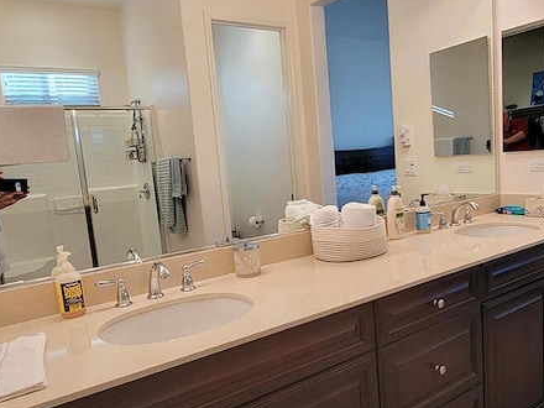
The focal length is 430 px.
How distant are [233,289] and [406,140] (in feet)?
4.37

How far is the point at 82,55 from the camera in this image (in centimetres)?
137

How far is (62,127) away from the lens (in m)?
1.37

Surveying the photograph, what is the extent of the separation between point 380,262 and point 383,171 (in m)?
0.70

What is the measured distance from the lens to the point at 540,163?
7.52 feet

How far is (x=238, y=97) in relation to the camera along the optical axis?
5.62ft

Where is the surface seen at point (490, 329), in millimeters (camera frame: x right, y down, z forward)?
(840, 483, 1614)

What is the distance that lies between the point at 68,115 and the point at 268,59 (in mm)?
813

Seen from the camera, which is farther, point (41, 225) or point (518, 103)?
point (518, 103)

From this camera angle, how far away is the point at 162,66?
60.3 inches

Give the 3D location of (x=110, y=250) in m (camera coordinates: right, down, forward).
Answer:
(-0.54, 0.16, 1.46)

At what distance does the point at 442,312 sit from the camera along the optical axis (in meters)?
1.46

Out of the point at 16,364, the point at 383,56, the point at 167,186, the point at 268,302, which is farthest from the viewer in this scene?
the point at 383,56

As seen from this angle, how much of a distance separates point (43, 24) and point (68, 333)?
905mm

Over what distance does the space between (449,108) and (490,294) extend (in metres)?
1.20

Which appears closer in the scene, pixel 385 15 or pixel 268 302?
pixel 268 302

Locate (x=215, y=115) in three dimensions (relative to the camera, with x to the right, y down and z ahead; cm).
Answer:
(-21, -33, 165)

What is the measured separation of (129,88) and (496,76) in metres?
2.04

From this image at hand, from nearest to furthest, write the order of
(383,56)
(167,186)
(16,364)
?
(16,364)
(167,186)
(383,56)

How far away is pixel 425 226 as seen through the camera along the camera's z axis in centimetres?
213

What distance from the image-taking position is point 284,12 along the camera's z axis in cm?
178

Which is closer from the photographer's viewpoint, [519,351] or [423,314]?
[423,314]

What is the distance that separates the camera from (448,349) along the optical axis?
148cm
